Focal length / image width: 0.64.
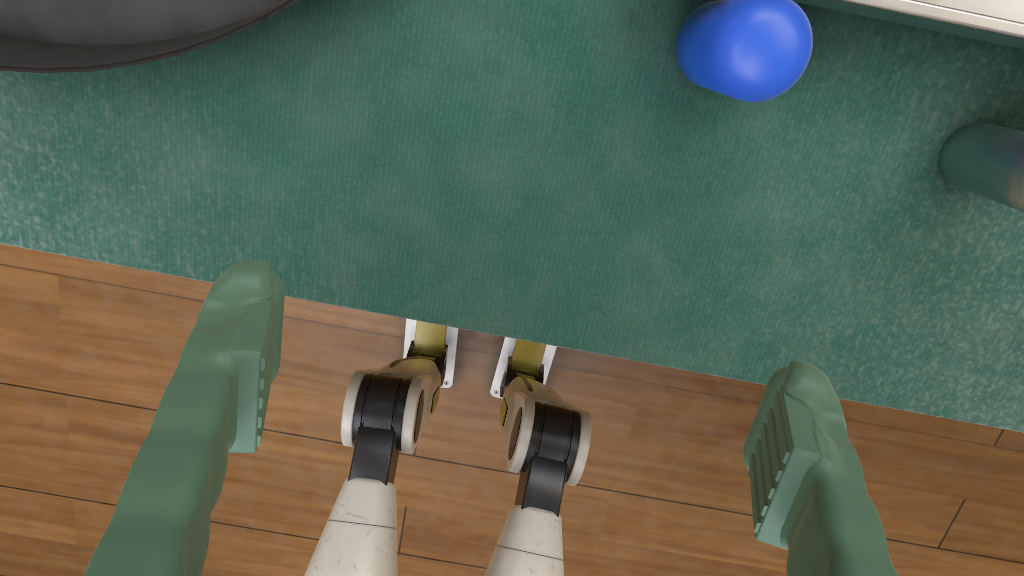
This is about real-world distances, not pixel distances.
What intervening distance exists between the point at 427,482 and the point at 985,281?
120.6cm

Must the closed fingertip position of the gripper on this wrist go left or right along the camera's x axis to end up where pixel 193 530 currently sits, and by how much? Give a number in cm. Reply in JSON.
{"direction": "left", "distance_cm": 5.0}

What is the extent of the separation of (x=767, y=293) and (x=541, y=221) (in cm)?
17.8

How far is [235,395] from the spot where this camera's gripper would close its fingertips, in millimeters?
72

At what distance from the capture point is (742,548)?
59.51 inches

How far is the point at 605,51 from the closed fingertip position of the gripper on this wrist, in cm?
31.8

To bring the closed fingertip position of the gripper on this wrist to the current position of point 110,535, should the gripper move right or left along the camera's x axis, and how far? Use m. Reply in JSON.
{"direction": "left", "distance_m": 0.056}

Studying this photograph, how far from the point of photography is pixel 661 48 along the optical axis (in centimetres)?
43.3

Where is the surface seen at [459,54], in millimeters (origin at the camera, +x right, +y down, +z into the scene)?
(-35, -155, 438)

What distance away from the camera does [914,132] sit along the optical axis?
1.467 ft

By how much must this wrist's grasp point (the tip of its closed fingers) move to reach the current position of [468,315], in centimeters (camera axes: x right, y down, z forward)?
(-3.6, 0.1, 33.2)

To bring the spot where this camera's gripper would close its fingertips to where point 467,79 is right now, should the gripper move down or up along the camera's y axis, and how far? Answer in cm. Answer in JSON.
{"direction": "up", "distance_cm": 16.1}

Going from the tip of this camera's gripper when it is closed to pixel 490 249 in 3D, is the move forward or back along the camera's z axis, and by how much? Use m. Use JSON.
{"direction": "forward", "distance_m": 0.312}

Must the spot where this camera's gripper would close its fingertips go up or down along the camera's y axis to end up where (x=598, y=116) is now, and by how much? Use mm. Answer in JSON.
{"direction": "up", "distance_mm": 137}

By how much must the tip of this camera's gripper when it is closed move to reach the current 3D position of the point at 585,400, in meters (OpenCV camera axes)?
(0.151, 0.215, 1.206)

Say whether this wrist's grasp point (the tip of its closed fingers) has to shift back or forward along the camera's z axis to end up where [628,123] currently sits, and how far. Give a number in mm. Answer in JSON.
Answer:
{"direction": "forward", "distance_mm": 275}

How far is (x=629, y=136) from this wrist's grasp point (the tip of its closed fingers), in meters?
0.315

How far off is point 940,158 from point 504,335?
329 mm

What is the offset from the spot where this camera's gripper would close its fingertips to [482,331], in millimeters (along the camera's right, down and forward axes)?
(-26, 13, 336)

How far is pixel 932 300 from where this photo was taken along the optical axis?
1.611ft
